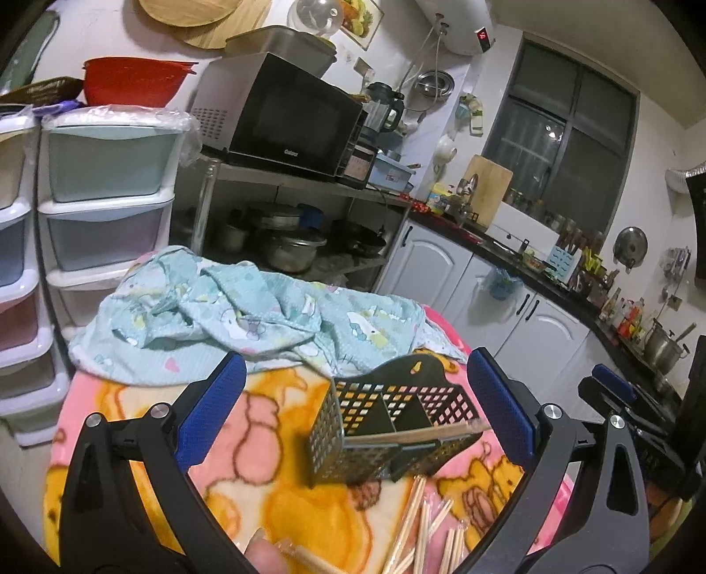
**Question:** In terms of distance to the camera, which is greater: the point at (250, 199) or the point at (438, 251)? Use a full sentence.
**Answer:** Out of the point at (250, 199) and the point at (438, 251), the one further from the camera is the point at (438, 251).

**Question:** Along the viewing direction, how far away is the point at (510, 265)? Report lengths in m. Use a full sentence.
**Answer:** From where the picture was taken, the point at (510, 265) is about 1.22m away.

**Question:** What distance is the point at (200, 310) from the camera at? Report lengths in m. Use a full sentence.
**Answer:** The distance from the camera to the point at (200, 310) comes out to 0.35m.

**Question:** checking depth order, the point at (505, 156) or the point at (441, 368) nearer the camera? Use a full sentence.
**Answer:** The point at (505, 156) and the point at (441, 368) differ in depth, and the closer of them is the point at (441, 368).

**Question:** The point at (499, 261) — depth? Report lengths in m. Use a full sentence.
**Answer:** The estimated depth of the point at (499, 261) from the camera is 1.26m.

**Question:** Taking depth into account, what's the distance between the point at (438, 251) and the point at (510, 265)? Report lengths in m. Use a full sentence.
**Answer:** The distance from the point at (438, 251) to the point at (510, 265) is 0.40m.

**Question:** How much distance lies between the point at (499, 261) and the point at (441, 368), point to point? Report lengths in m. Use a full sentence.
**Answer:** The real-world distance between the point at (499, 261) and the point at (441, 368) is approximately 1.19m.

